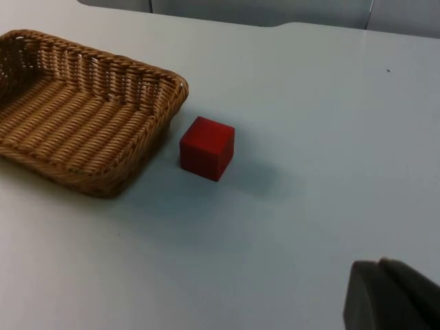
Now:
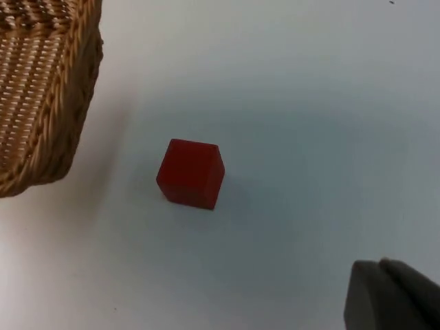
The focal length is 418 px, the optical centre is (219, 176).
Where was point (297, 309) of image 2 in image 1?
[274, 264]
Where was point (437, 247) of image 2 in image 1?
[395, 241]
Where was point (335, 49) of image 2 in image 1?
[337, 93]
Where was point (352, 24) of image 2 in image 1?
[353, 79]
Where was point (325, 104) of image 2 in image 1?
[323, 128]
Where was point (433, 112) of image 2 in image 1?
[406, 150]
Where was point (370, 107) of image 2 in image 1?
[358, 137]
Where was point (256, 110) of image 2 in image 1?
[266, 120]
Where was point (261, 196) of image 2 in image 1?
[260, 180]
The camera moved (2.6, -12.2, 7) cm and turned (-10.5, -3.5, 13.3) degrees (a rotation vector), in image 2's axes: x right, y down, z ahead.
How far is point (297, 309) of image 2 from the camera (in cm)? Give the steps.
In image 1: (274, 264)
Lens distortion: small
Without the rotation = (274, 264) rotated by (10.5, 3.5, -13.3) degrees = (309, 170)
Disparity in y = 170 - 309 = -139 px
Pixels from centre = 170 - 176 = -6 px
Depth = (focal length * move down - pixels from centre * move ahead) / disparity = (418 * (-12.2) - (-6) * 7) / (-139) = (-5099.6 - (-42)) / (-139) = -5057.6 / (-139) = 36.4 cm
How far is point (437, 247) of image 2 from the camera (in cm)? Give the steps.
In image 1: (395, 241)
Lens distortion: small
Without the rotation = (395, 241) rotated by (10.5, 3.5, -13.3) degrees = (427, 119)
Disparity in y = 119 - 247 = -128 px
Pixels from centre = 119 - 176 = -57 px
Depth = (focal length * move down - pixels from centre * move ahead) / disparity = (418 * (-12.2) - (-57) * 7) / (-128) = (-5099.6 - (-399)) / (-128) = -4700.6 / (-128) = 36.7 cm
